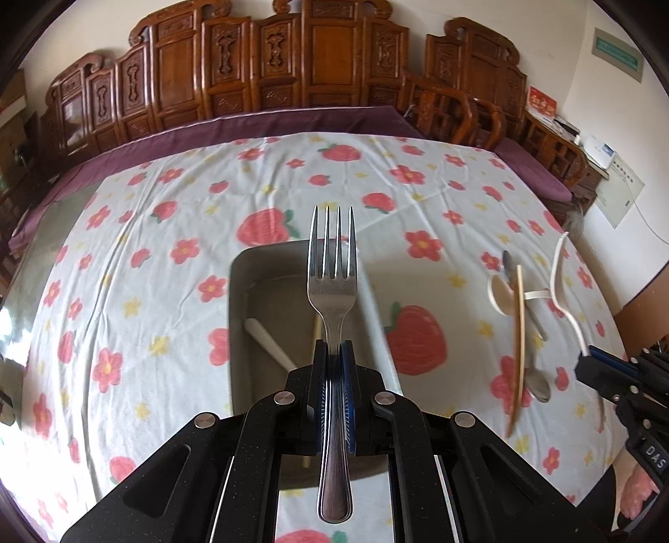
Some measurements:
farther from camera (the spot at pixel (x=238, y=172) vs the tray located at (x=238, y=318)):
The spot at pixel (x=238, y=172)
farther from camera (the spot at pixel (x=435, y=174) vs the spot at pixel (x=518, y=139)):
The spot at pixel (x=518, y=139)
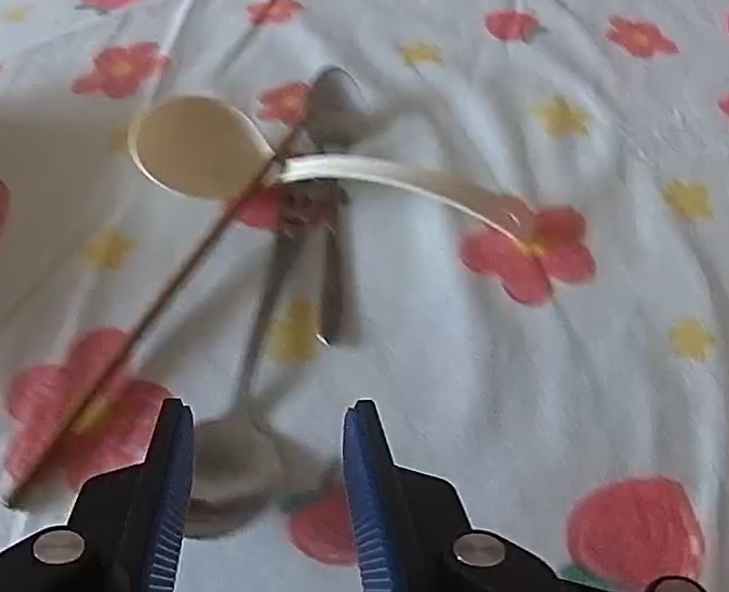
farther from camera (the metal spoon located at (x=246, y=460) vs the cream ladle located at (x=202, y=151)):
The cream ladle
farther from camera (the single chopstick located at (x=154, y=310) vs the strawberry-print tablecloth located at (x=650, y=133)):
The strawberry-print tablecloth
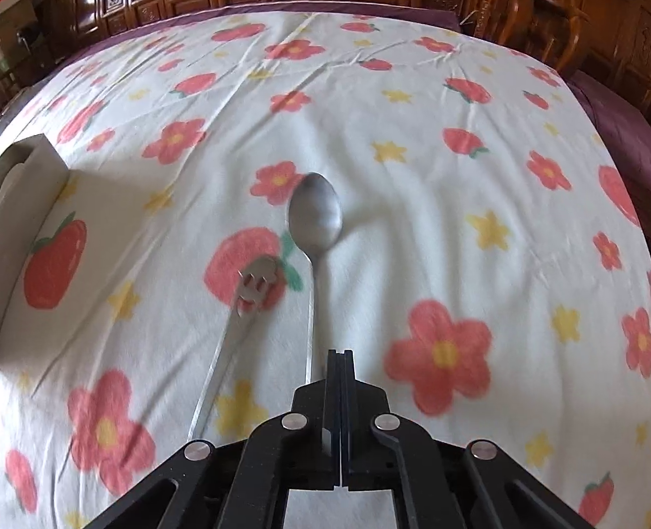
farther from camera (the spot at pixel (x=254, y=247) vs the spot at pixel (x=168, y=356)):
The spot at pixel (x=254, y=247)
farther from camera (the smiley-handled spoon located at (x=256, y=283) vs the spot at pixel (x=476, y=72)):
The spot at pixel (x=476, y=72)
